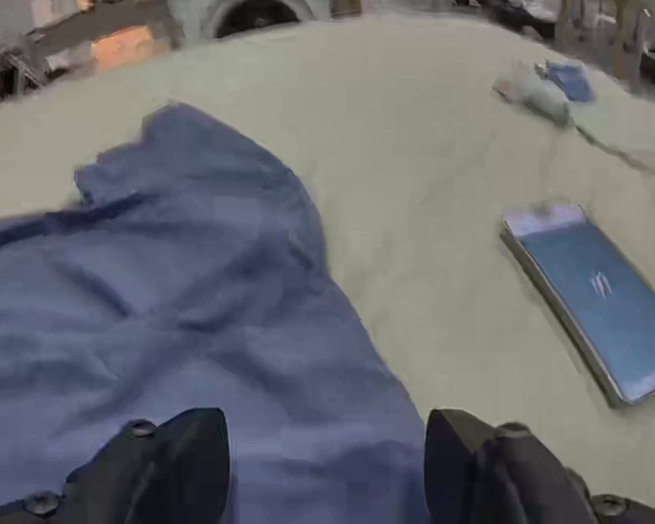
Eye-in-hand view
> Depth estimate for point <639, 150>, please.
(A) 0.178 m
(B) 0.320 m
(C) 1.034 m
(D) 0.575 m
B
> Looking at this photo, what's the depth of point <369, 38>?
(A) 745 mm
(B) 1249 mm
A
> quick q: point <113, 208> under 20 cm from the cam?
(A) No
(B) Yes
A
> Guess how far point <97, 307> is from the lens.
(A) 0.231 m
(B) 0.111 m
A
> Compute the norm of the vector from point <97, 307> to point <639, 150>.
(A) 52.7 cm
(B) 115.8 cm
A
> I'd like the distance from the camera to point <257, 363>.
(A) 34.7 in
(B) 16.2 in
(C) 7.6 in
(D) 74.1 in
C
